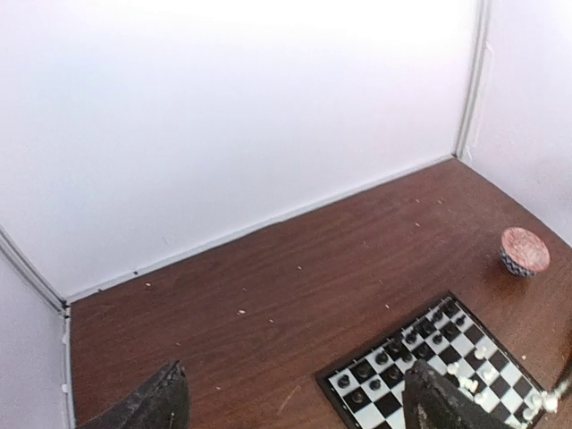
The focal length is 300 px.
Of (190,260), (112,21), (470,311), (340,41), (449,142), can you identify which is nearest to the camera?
(112,21)

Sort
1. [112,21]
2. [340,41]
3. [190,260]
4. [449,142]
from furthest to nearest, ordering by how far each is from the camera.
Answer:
[449,142]
[190,260]
[340,41]
[112,21]

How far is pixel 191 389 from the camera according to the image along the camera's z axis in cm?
40.3

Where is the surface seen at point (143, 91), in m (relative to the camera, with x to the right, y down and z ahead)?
(-0.238, -0.208, 0.405)

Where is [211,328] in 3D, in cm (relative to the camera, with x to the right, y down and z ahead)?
(-14.2, 18.0, 48.4)

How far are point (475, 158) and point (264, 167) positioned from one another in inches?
26.87

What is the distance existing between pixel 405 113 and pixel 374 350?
1.826 ft

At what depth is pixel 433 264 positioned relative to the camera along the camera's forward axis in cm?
54.6

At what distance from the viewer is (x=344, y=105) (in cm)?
59.4

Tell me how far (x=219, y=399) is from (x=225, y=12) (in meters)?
0.595

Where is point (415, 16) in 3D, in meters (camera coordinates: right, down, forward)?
(0.267, -0.456, 0.521)

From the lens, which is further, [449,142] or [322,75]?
[449,142]

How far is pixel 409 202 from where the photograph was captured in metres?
0.688

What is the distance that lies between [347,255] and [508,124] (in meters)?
0.610

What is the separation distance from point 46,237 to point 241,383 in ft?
1.505

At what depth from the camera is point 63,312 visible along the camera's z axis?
524 mm

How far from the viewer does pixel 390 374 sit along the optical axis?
1.267 ft

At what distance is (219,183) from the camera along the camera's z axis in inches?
22.65

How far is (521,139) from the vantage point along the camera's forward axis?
2.121 feet

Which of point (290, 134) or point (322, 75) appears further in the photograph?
point (290, 134)

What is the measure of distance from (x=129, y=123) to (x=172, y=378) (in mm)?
464

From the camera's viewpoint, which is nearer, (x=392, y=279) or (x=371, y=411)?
(x=371, y=411)

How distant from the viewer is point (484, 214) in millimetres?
636
